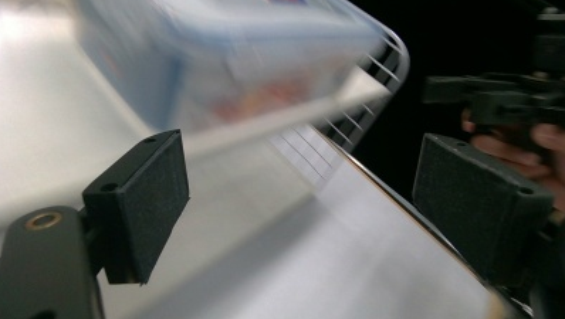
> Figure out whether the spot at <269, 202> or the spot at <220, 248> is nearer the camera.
the spot at <220, 248>
